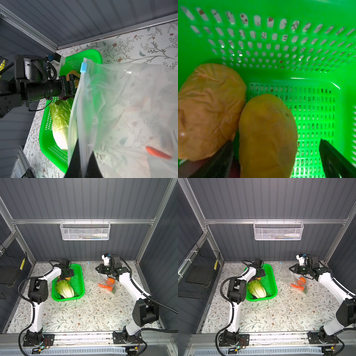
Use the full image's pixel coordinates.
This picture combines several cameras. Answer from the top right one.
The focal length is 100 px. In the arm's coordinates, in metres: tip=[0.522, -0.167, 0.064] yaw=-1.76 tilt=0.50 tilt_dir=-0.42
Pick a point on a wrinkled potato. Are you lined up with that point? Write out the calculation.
Wrinkled potato: at (204, 110)
Going straight down, the gripper lands at: (271, 128)
Offset right in the image ≈ -0.061 m
Offset up in the image ≈ 0.033 m
Image right, in the arm's axes = (cos(yaw), sin(yaw)) = (cos(-1.76), sin(-1.76)) = (-0.188, -0.982)
Image up, in the arm's axes = (-sin(yaw), cos(yaw)) = (0.982, -0.188)
Move = offset right · image right + offset up · image up = -0.061 · (-0.188, -0.982) + 0.033 · (0.982, -0.188) = (0.044, 0.054) m
New position = tip + move = (0.522, -0.167) + (0.044, 0.054) = (0.566, -0.113) m
Length of the move = √(0.044² + 0.054²) = 0.070 m
Lined up (within 0.02 m)? 0.070 ≥ 0.02, so no
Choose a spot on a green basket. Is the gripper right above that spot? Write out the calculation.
Green basket: at (287, 46)
Going straight down, the gripper lands at: (271, 128)
Offset right in the image ≈ 0.012 m
Offset up in the image ≈ 0.089 m
Image right, in the arm's axes = (cos(yaw), sin(yaw)) = (cos(-1.76), sin(-1.76)) = (-0.188, -0.982)
Image up, in the arm's axes = (-sin(yaw), cos(yaw)) = (0.982, -0.188)
Move = offset right · image right + offset up · image up = 0.012 · (-0.188, -0.982) + 0.089 · (0.982, -0.188) = (0.085, -0.029) m
New position = tip + move = (0.522, -0.167) + (0.085, -0.029) = (0.607, -0.196) m
Length of the move = √(0.085² + (-0.029)²) = 0.090 m
Lined up (within 0.02 m)? 0.090 ≥ 0.02, so no
